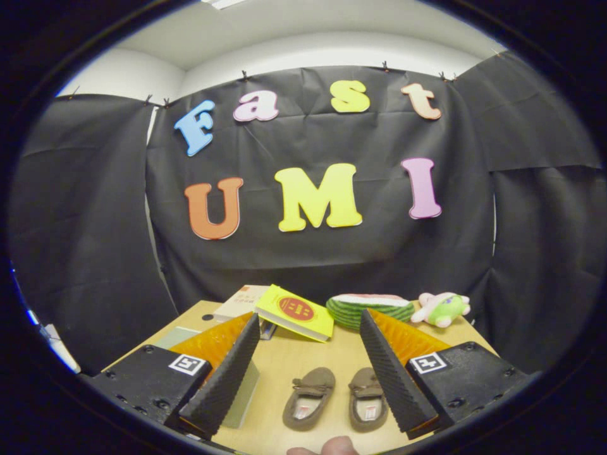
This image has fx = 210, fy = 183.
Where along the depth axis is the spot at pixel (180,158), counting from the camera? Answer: 94.2 cm
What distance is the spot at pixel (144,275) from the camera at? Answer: 87.8 cm
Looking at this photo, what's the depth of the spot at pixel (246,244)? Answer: 91.7 cm
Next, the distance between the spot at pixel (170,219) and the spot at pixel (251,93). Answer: 87.0 cm
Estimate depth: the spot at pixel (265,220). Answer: 89.7 cm
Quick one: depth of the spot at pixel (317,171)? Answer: 85.2 cm
